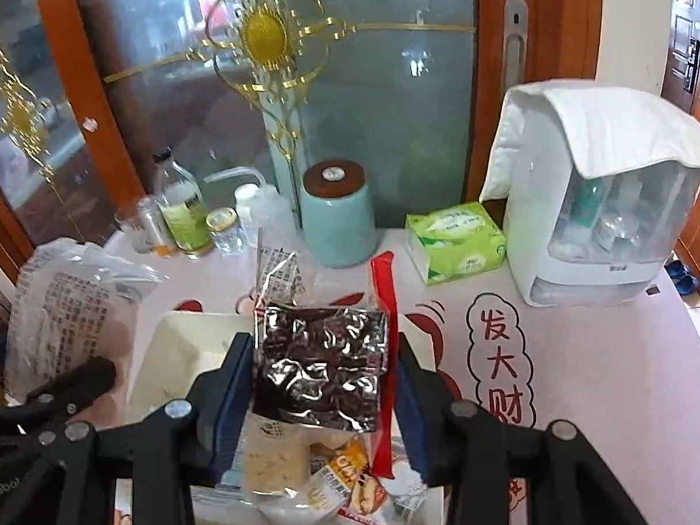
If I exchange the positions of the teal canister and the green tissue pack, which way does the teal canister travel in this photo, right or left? Right.
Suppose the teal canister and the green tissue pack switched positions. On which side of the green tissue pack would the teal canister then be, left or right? Right.
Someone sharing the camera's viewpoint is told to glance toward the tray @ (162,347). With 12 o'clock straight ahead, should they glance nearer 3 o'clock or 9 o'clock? 9 o'clock.
